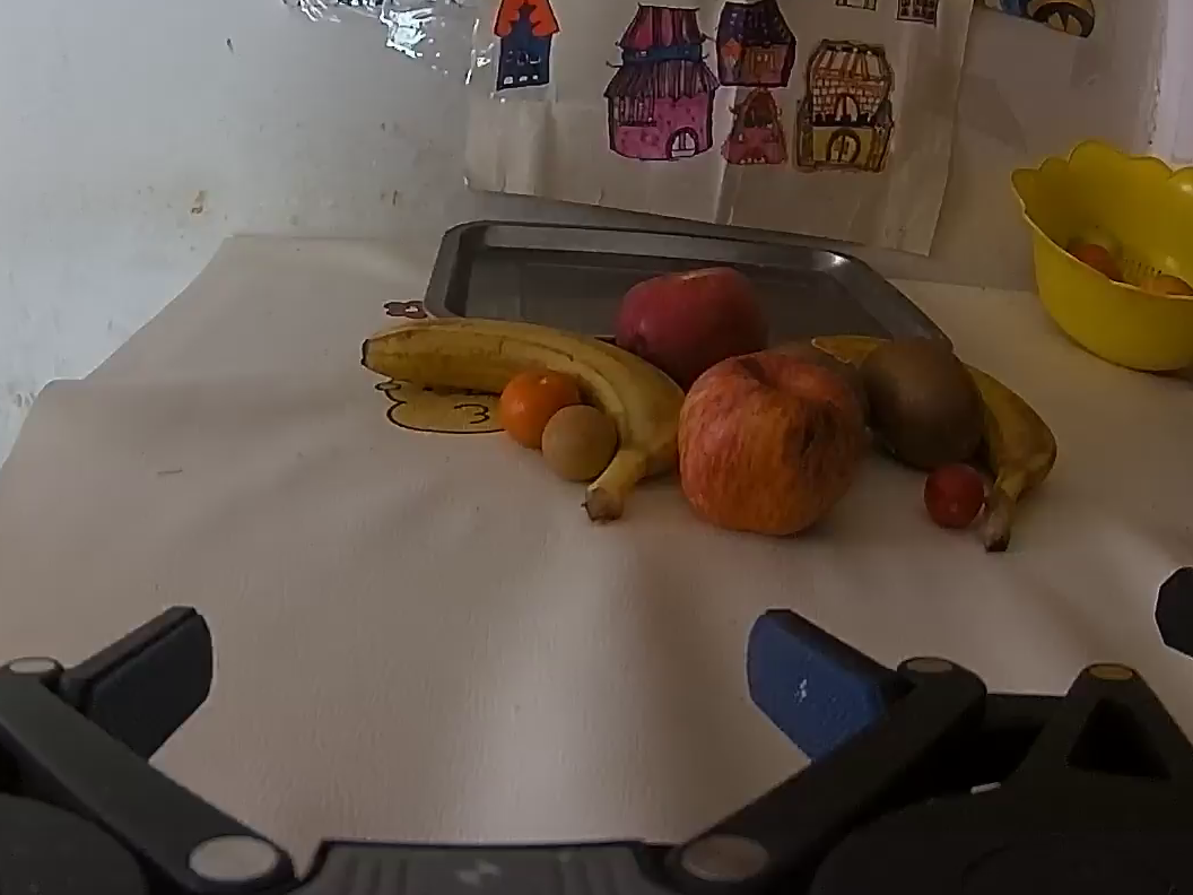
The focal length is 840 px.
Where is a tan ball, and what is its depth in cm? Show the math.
Position in the image: (578, 442)
Edge pixels: (555, 473), (603, 412)
Size in the image = sqrt((603 - 555)**2 + (473 - 412)**2) = 78 px
Actual size ~ 2.9 cm
Depth = focal length * actual size / size in the image = 840 * 2.9 / 78 = 31.2 cm
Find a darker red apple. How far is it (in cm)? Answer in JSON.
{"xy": [689, 319], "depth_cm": 35.2}
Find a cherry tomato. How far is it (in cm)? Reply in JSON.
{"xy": [955, 496], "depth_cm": 28.3}
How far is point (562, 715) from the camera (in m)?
0.206
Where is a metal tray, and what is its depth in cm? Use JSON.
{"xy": [564, 267], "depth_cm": 56.5}
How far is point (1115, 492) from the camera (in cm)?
31.4
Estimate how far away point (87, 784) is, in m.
0.065
